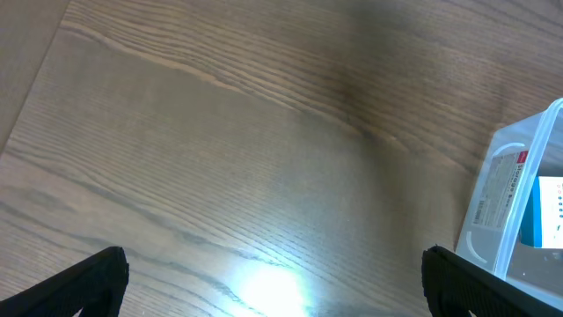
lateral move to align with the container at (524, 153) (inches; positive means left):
-9.5
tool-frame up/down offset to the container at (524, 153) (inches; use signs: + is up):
-1.9
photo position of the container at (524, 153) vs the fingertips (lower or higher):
higher
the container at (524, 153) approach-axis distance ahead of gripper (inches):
7.3
